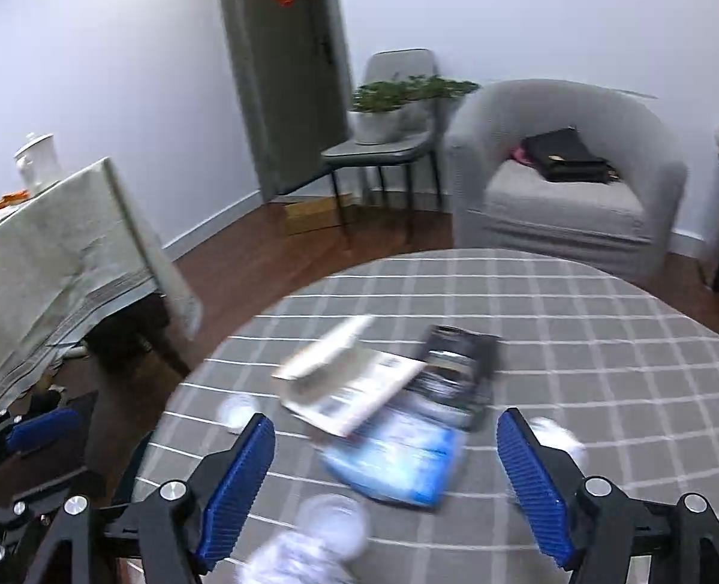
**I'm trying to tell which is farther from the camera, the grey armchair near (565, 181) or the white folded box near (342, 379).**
the grey armchair

